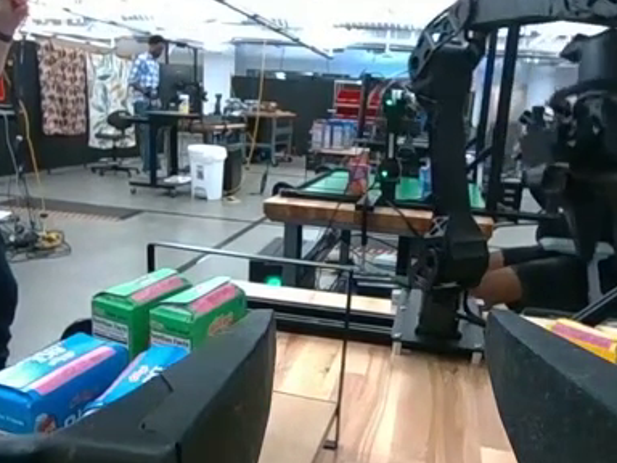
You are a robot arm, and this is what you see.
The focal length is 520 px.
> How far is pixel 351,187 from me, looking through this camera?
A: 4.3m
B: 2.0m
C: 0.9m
B
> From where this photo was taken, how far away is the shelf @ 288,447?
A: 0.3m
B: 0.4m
B
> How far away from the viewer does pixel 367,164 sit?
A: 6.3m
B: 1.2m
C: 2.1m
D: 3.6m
C
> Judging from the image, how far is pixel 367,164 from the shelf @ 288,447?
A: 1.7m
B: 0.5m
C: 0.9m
A
